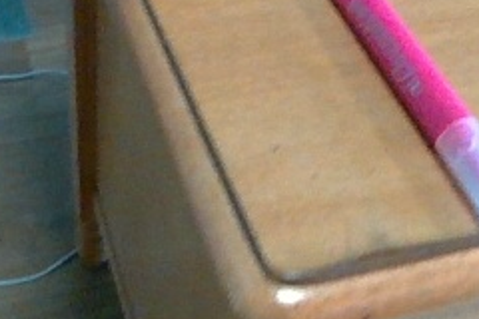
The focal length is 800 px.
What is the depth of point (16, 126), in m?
1.049
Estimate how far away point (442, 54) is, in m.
0.326
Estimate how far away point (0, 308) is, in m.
0.840
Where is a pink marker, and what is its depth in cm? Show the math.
Location: (428, 92)
Endpoints: (408, 111), (451, 82)
Size in pixels = √((451 − 408)² + (111 − 82)²) = 52 px
Physical size ≈ 1.8 cm
Distance from the camera = focal length × physical size / size in pixels = 800 × 1.8 / 52 = 27.7 cm
